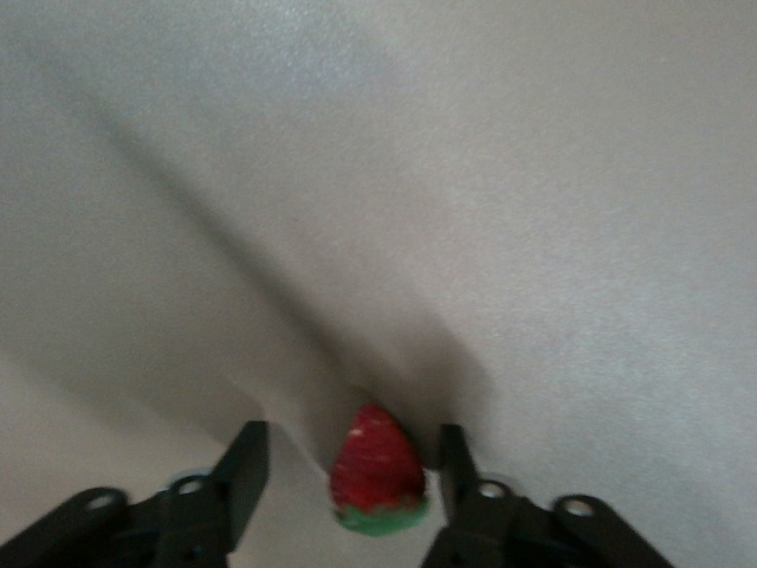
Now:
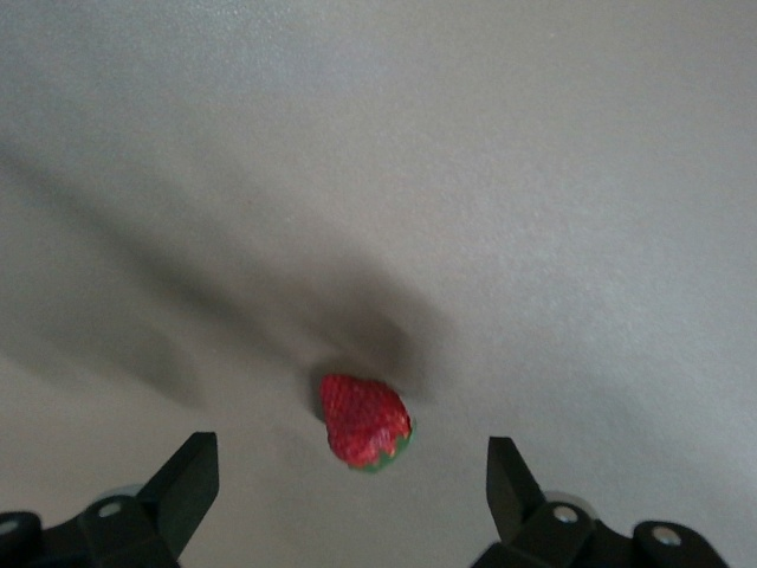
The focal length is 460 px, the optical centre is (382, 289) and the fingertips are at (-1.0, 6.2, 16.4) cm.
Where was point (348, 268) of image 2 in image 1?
[396, 304]
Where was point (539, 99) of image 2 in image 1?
[640, 131]
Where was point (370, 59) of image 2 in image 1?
[448, 73]
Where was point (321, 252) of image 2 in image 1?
[367, 283]
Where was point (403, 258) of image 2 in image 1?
[462, 299]
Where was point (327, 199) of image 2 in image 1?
[381, 223]
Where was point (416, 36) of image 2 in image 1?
[504, 50]
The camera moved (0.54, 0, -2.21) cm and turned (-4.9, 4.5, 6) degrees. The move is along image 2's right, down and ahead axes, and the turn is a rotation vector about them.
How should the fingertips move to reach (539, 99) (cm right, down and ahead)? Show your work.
In image 1: (640, 131)
Lens distortion: small
Corrected for the turn = (640, 131) rotated by (4.9, -4.5, -6) degrees = (583, 68)
Parallax in x = 583 - 539 = 44 px
Pixels from centre = 583 - 382 = 201 px
Depth = (focal length × move right - pixels from centre × move ahead) / parallax = (460 × 0.54 - 201 × (-2.21)) / 44 = (248.4 - (-444.21)) / 44 = 692.61 / 44 = 15.7 cm
Right of the camera = (x - centre x) × depth / focal length = (539 - 382) × 15.7 / 460 = 5.4 cm
Down from the camera = (y - centre y) × depth / focal length = (99 - 289) × 15.7 / 460 = -6.5 cm
From the fingertips = (right, down, depth) - fingertips = (5.4, -6.5, 15.7) - (-1.0, 6.2, 16.4) = (6.4, -12.7, -0.7) cm
Between the fingers? no
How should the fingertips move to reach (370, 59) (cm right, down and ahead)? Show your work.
In image 1: (448, 73)
Lens distortion: small
Corrected for the turn = (448, 73) rotated by (4.9, -4.5, -6) degrees = (388, 20)
Parallax in y = 20 - 59 = -39 px
Pixels from centre = 20 - 289 = -269 px
Depth = (focal length × move down - pixels from centre × move ahead) / parallax = (460 × 0 - (-269) × (-2.21)) / (-39) = (0 - 594.49) / (-39) = -594.49 / (-39) = 15.2 cm
Right of the camera = (x - centre x) × depth / focal length = (370 - 382) × 15.2 / 460 = -0.4 cm
Down from the camera = (y - centre y) × depth / focal length = (59 - 289) × 15.2 / 460 = -7.6 cm
From the fingertips = (right, down, depth) - fingertips = (-0.4, -7.6, 15.2) - (-1.0, 6.2, 16.4) = (0.6, -13.8, -1.2) cm
Between the fingers? no
